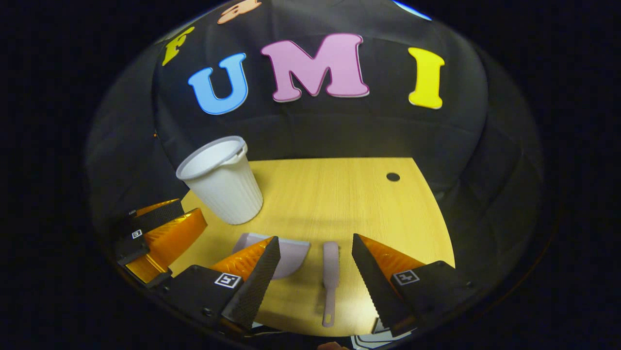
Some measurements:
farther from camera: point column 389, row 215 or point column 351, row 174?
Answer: point column 351, row 174
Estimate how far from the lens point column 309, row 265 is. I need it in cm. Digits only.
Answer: 32.8
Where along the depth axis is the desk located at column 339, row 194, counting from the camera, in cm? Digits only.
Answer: 50.1
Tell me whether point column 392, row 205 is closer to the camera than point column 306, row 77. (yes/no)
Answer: no
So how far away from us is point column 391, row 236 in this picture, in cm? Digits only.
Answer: 35.5
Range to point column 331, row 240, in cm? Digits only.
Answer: 37.6
